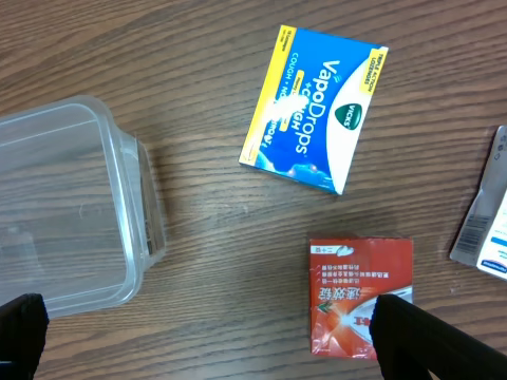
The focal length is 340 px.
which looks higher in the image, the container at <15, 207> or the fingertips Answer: The container at <15, 207> is higher in the image.
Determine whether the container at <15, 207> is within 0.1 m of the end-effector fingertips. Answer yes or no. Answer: No
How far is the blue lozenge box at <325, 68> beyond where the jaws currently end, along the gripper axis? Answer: Around 7.8 in to go.
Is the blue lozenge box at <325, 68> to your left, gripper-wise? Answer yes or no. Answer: No
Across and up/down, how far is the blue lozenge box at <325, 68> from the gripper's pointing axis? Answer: The gripper should go 3.5 in right and 1.9 in up.
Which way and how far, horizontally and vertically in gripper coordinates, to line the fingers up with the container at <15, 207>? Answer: The in-plane displacement from the gripper axis to the container at <15, 207> amounts to 7.4 in left and 3.3 in down.
